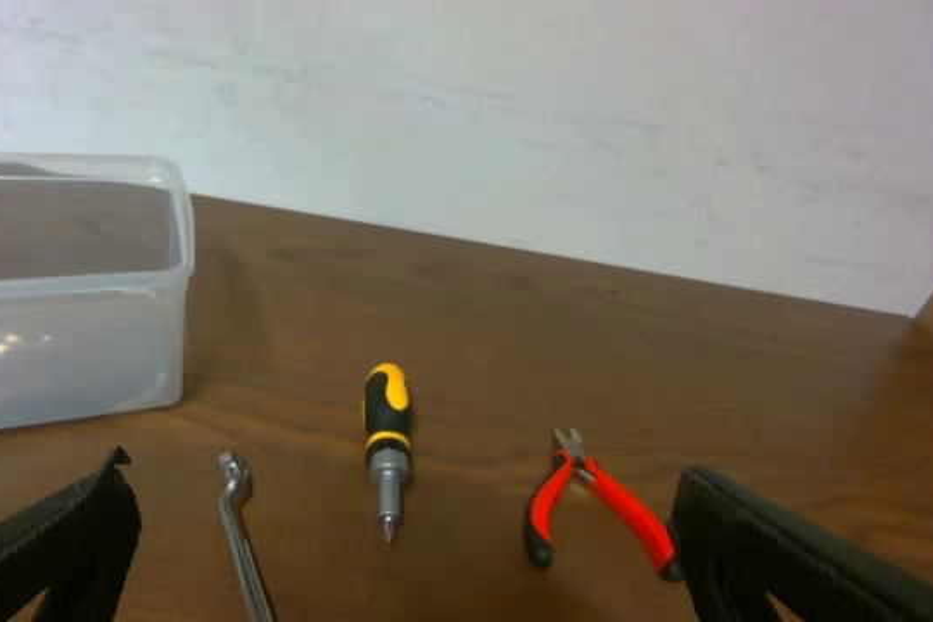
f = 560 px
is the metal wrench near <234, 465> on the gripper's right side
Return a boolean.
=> false
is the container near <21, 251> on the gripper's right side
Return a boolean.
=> false
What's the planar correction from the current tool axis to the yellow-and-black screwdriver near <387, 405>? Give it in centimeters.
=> left by 0.8 centimeters, down by 11.6 centimeters
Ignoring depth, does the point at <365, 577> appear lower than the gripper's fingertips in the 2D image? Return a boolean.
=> true
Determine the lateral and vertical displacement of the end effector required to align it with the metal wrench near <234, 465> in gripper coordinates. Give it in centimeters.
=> left by 9.1 centimeters, down by 13.3 centimeters
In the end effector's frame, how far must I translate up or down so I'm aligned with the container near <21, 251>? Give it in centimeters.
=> down by 5.7 centimeters
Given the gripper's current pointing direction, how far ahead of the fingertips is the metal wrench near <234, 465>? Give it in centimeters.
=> 16.9 centimeters
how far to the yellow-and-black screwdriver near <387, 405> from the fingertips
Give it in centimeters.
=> 23.3 centimeters
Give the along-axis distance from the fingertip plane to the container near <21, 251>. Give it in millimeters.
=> 308 millimeters
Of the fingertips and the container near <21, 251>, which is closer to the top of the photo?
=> the container near <21, 251>
